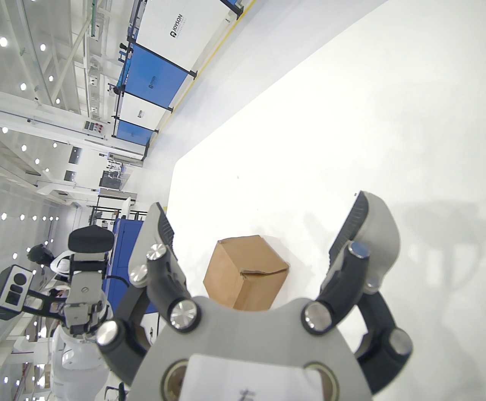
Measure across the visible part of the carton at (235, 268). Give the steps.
Actual size ≈ 10.7 cm
Endpoints: (210, 258), (281, 286)
Size in the image = √((281 - 210)² + (286 - 258)²) = 76 px
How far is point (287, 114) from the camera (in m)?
0.33
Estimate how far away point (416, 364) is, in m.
0.14
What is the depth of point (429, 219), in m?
0.16
